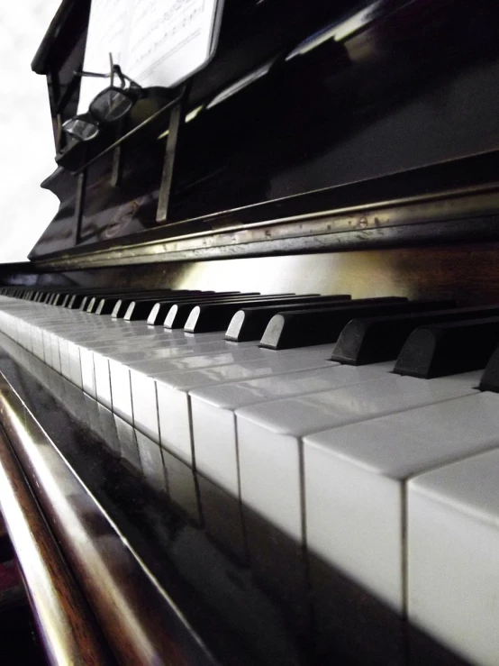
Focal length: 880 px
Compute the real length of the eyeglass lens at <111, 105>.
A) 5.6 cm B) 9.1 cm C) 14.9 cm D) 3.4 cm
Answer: A
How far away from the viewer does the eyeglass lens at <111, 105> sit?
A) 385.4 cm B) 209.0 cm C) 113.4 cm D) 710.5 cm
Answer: C
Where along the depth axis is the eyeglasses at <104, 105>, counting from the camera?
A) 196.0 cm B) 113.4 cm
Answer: B
